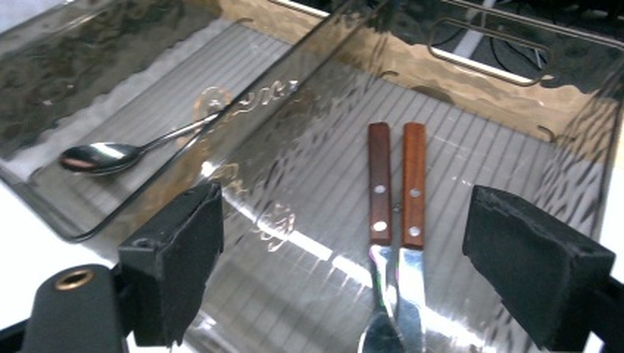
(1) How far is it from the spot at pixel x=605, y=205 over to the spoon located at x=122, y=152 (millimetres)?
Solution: 287 mm.
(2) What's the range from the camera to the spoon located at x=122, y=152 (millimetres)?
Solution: 238 mm.
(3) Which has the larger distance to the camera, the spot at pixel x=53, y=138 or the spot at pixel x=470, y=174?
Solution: The spot at pixel x=53, y=138.
